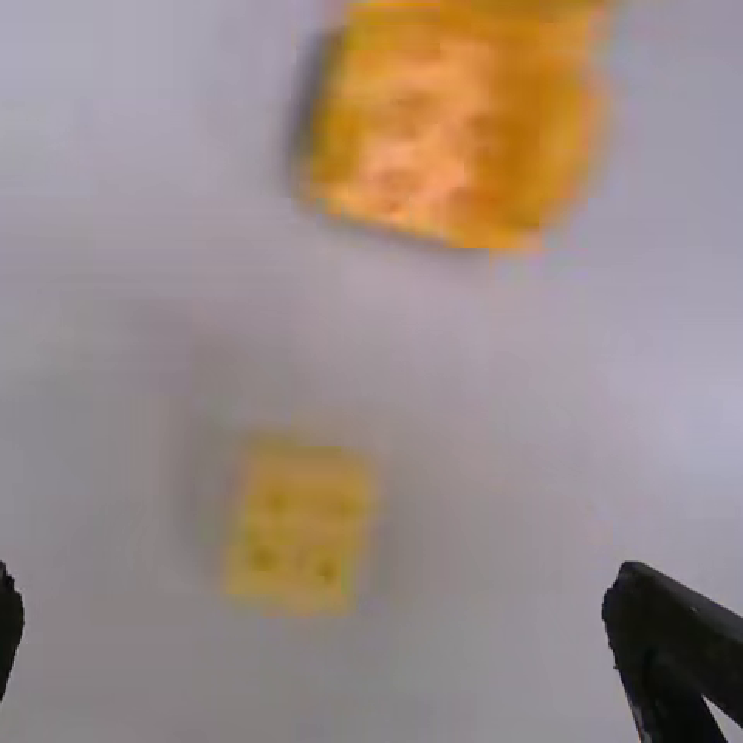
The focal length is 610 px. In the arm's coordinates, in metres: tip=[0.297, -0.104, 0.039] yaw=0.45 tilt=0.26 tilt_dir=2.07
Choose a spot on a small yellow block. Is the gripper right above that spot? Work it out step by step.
Small yellow block: at (302, 528)
Spot straight below the gripper: (309, 471)
Offset right in the picture ~ -0.002 m
Offset up in the picture ~ -0.015 m
Picture right, in the arm's axes = (cos(yaw), sin(yaw)) = (cos(0.45), sin(0.45)) = (0.900, 0.435)
Picture up, in the arm's axes = (-sin(yaw), cos(yaw)) = (-0.435, 0.900)
Move = offset right * picture right + offset up * picture up = -0.002 * (0.900, 0.435) + (-0.015) * (-0.435, 0.900) = (0.005, -0.014) m
Goal = tip + move = (0.297, -0.104) + (0.005, -0.014) = (0.302, -0.118) m
Distance to move = sqrt(0.005**2 + (-0.014)**2) = 0.015 m
Lined up (within 0.02 m)? 0.015 < 0.02, so yes
